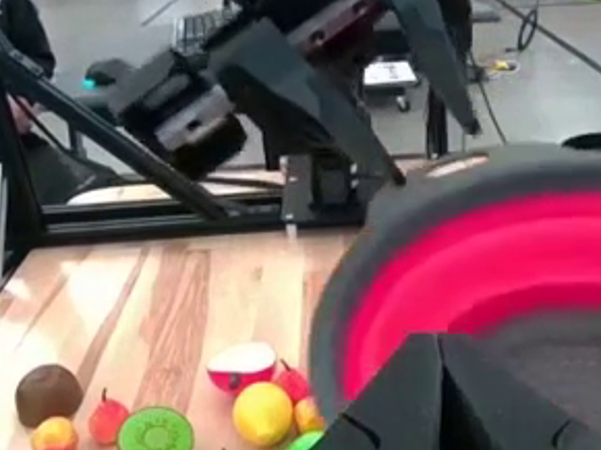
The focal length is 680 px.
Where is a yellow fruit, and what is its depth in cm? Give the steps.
Pixel: (264, 411)
Endpoints: (241, 392), (285, 436)
Span in the image = √((285 − 241)² + (436 − 392)²) = 62 px
Real span ≈ 4.5 cm
Depth = focal length × real span ÷ span in the image = 680 × 4.5 ÷ 62 = 49.4 cm
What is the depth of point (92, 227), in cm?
79.0
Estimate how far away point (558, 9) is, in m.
5.431
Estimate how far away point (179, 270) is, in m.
0.724
